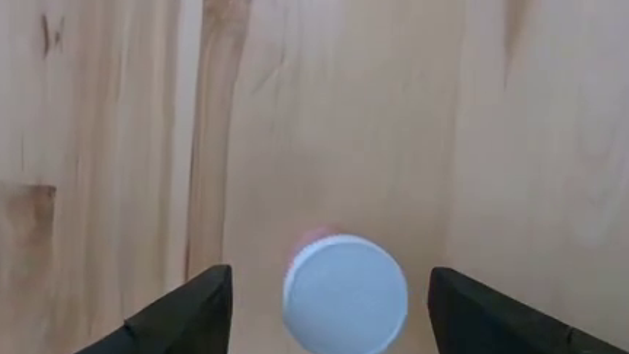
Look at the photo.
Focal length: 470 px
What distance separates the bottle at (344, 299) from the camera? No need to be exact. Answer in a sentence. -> It's roughly 0.10 metres from the lens.
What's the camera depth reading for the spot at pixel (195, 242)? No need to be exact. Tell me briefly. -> Roughly 0.16 metres from the viewpoint.
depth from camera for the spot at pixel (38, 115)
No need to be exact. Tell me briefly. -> Depth: 0.15 metres.
